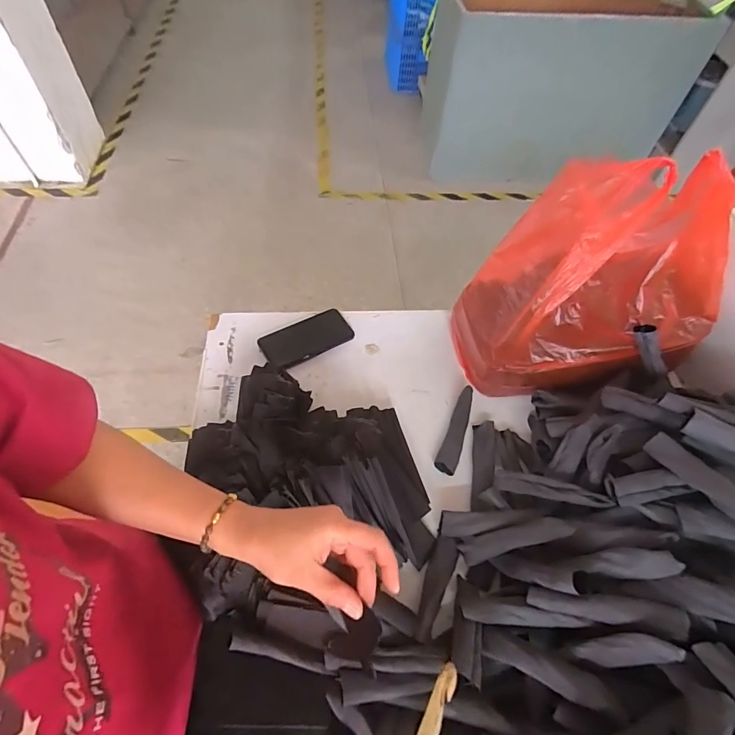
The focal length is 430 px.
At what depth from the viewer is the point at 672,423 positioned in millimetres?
567

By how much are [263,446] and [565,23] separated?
2.464 meters

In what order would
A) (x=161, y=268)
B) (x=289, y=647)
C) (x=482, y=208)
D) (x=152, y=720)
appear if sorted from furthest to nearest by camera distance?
(x=482, y=208) → (x=161, y=268) → (x=289, y=647) → (x=152, y=720)

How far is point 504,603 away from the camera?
0.515 metres

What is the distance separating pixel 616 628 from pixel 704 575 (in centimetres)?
10.4

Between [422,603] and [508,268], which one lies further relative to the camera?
[508,268]

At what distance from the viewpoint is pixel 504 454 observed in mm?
680

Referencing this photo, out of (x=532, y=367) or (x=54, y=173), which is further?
(x=54, y=173)

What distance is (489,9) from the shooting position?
6.545 feet

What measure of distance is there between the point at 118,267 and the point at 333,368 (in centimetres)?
162.0

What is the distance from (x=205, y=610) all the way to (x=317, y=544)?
0.296m

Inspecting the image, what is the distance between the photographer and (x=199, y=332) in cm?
174.5

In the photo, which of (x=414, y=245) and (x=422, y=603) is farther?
(x=414, y=245)

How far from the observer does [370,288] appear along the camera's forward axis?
2060 millimetres

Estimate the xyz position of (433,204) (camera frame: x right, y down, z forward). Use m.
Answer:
(0.350, -0.868, 2.288)

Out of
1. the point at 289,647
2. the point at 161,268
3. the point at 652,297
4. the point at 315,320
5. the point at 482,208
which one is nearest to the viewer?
the point at 289,647

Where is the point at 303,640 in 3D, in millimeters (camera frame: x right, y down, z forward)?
(-77, 325, 511)

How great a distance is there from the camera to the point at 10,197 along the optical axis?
84.46 inches

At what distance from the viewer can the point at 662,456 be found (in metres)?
0.527

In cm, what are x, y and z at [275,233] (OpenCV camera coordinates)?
(-47.0, -68.3, 218.2)

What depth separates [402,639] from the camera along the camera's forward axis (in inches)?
19.82

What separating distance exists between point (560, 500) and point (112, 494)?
1.733 ft

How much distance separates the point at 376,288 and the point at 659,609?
175.9cm
